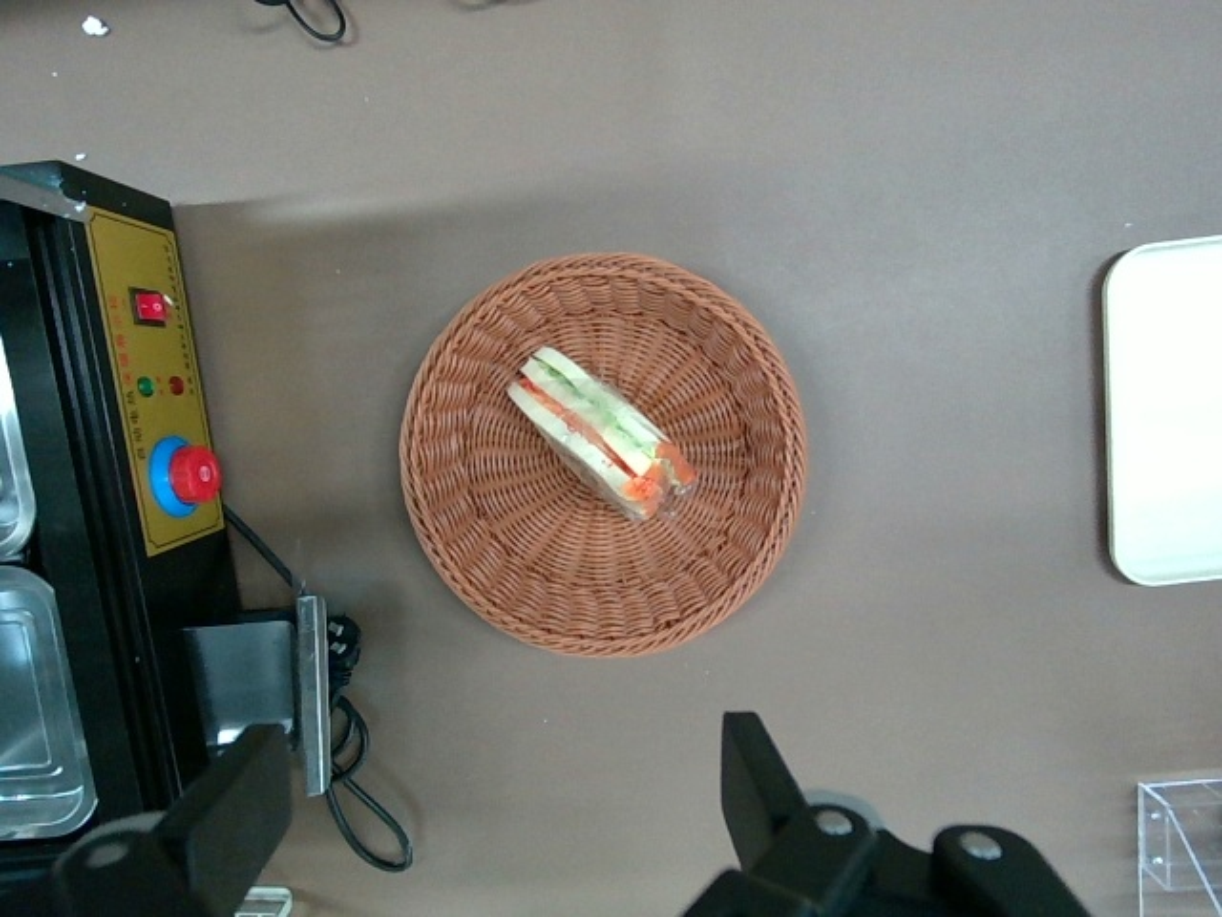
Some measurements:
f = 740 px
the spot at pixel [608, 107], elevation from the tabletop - 0 cm
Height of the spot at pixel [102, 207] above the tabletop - 10 cm
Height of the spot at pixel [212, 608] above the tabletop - 5 cm
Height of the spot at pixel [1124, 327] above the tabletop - 0 cm
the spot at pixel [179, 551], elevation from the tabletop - 8 cm
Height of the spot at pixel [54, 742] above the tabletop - 12 cm
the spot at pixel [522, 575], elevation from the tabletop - 2 cm
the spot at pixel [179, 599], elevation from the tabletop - 9 cm
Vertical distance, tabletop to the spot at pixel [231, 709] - 7 cm
